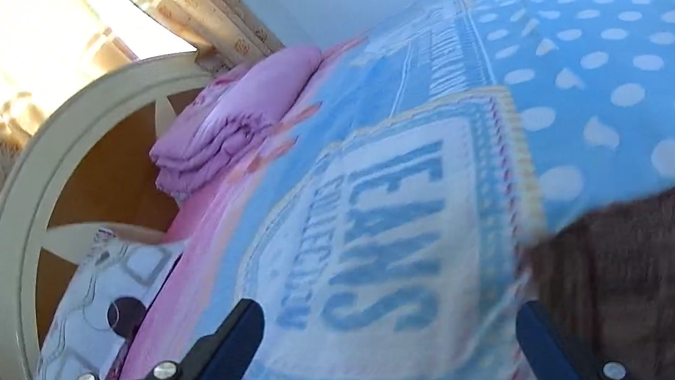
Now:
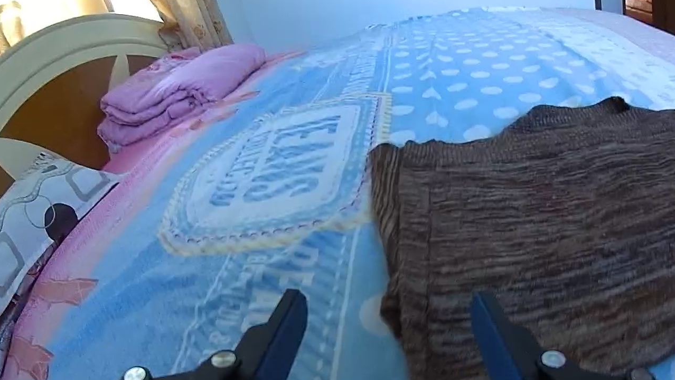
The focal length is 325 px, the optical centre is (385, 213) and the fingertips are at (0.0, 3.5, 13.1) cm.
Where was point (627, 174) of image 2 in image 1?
out of view
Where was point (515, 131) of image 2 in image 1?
out of view
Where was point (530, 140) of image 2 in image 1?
out of view
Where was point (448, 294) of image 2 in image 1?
out of view
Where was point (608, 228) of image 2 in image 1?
out of view
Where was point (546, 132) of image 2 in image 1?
out of view
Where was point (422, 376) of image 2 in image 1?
out of view
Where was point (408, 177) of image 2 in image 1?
[616, 327]
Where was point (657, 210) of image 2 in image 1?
out of view
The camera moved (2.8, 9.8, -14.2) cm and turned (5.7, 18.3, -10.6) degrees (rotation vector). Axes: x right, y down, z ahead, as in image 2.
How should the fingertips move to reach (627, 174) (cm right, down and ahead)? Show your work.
In image 1: out of view, so can't triangulate
Depth ≈ 20.6 cm
Right of the camera ≈ 19.4 cm
Down from the camera ≈ -3.1 cm
Offset = (right, down, depth) − fingertips = (19.4, -3.1, 20.6) − (0.0, 3.5, 13.1) = (19.4, -6.6, 7.5) cm
Would the fingertips close on that exact spot? no
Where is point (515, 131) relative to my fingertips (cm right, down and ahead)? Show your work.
In image 1: out of view, so can't triangulate
Depth ≈ 29.4 cm
Right of the camera ≈ 12.9 cm
Down from the camera ≈ -8.1 cm
Offset = (right, down, depth) − fingertips = (12.9, -8.1, 29.4) − (0.0, 3.5, 13.1) = (12.9, -11.6, 16.3) cm
Would the fingertips close on that exact spot? no
